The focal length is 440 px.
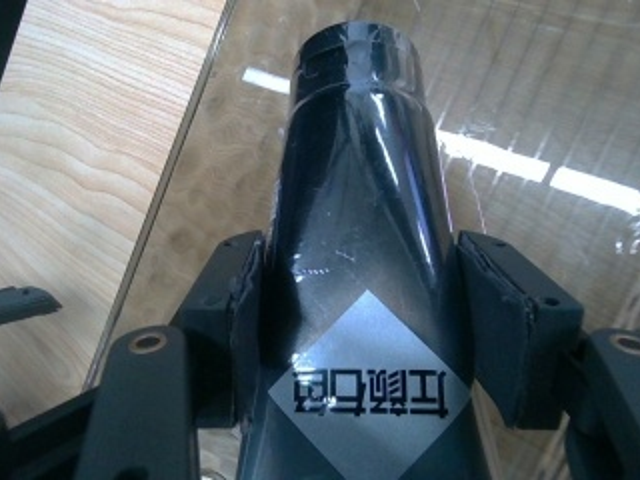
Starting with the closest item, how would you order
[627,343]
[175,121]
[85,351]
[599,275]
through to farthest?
[627,343] < [599,275] < [175,121] < [85,351]

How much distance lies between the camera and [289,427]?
0.077 metres

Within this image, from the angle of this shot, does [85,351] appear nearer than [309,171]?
No

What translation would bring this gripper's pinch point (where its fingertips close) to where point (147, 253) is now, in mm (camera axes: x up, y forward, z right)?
(2, 43, -72)

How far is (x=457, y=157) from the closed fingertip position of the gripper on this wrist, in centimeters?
9.3

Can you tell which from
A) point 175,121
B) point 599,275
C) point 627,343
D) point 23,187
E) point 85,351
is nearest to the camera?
point 627,343

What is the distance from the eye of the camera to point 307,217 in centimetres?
9.1

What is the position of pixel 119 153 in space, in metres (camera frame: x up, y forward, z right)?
(0.053, 0.263, -0.121)

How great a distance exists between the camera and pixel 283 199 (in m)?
0.096

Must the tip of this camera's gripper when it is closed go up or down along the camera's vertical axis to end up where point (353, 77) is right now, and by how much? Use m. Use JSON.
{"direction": "up", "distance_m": 0.044}

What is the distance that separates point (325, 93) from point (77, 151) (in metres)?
0.239

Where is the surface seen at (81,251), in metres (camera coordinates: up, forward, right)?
(-0.007, 0.274, -0.150)

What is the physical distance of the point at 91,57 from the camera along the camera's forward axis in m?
0.276

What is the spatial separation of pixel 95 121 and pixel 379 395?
26.8cm

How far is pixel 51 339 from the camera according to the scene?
283 mm

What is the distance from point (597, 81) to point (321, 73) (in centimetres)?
11.9

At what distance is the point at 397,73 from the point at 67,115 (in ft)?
0.857

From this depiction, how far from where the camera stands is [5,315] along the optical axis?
216mm

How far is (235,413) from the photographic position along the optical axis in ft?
0.246

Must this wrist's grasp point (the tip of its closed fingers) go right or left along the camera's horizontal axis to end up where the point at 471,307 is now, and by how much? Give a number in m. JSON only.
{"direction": "right", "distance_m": 0.021}

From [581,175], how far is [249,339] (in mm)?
145

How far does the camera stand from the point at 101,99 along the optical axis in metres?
0.271

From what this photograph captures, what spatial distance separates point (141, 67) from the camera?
258mm

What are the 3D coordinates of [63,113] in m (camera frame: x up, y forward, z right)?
(0.084, 0.286, -0.169)

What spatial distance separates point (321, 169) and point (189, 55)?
18.8cm

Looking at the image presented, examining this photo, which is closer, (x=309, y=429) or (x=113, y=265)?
(x=309, y=429)

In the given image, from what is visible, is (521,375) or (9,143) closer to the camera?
(521,375)
